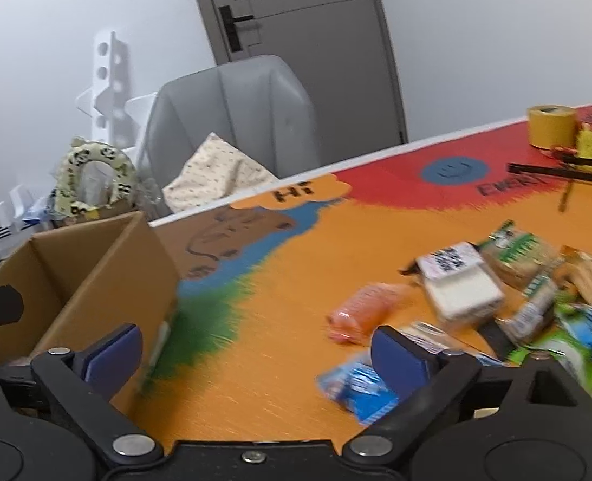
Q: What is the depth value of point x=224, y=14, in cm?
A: about 168.4 cm
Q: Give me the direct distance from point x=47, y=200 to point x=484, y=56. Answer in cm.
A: about 193.9 cm
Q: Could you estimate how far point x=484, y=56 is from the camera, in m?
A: about 1.165 m
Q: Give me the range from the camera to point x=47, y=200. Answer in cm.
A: about 166.8 cm
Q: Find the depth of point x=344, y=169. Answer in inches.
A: about 23.5 in
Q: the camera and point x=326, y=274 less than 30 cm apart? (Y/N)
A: N
